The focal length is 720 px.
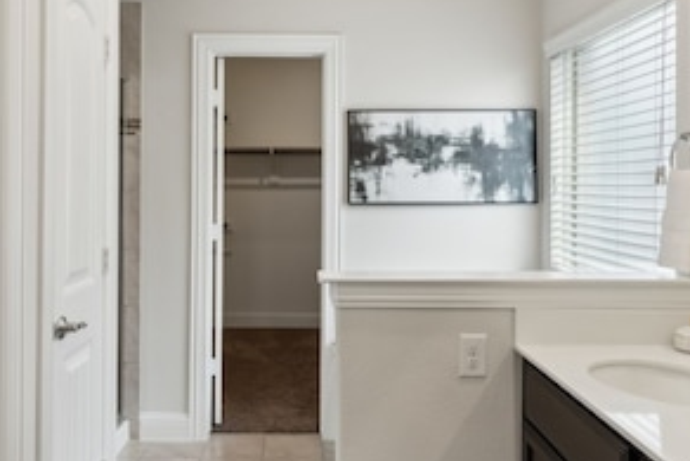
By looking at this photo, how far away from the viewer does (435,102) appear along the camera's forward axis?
12.3 ft

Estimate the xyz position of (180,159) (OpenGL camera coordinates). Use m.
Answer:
(-0.85, 0.37, -3.64)

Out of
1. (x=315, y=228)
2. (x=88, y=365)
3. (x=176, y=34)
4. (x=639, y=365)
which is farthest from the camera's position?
(x=315, y=228)

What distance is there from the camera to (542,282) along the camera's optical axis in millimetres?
2083

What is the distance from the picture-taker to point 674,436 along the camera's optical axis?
139 centimetres

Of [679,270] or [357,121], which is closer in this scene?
[679,270]

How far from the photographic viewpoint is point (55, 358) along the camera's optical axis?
79.8 inches

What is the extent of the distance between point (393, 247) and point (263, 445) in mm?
1210

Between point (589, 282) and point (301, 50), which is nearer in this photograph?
point (589, 282)

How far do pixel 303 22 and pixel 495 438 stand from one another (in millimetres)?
2383

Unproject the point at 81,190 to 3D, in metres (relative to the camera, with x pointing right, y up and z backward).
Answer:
(-0.84, 0.13, -2.23)

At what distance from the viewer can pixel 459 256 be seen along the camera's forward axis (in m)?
3.84

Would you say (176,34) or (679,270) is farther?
(176,34)

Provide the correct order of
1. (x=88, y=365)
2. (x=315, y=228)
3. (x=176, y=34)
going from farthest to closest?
1. (x=315, y=228)
2. (x=176, y=34)
3. (x=88, y=365)

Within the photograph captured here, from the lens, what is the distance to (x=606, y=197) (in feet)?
10.4

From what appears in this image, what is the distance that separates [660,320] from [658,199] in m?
0.75

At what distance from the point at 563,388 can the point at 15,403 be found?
1308 millimetres

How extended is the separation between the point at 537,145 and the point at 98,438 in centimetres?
257

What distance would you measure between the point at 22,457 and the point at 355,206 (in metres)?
2.26

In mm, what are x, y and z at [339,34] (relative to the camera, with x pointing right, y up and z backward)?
(-35, 1034, -3699)

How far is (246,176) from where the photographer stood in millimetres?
6391

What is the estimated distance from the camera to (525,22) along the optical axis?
12.4ft

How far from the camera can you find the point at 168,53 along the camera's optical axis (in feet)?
11.8
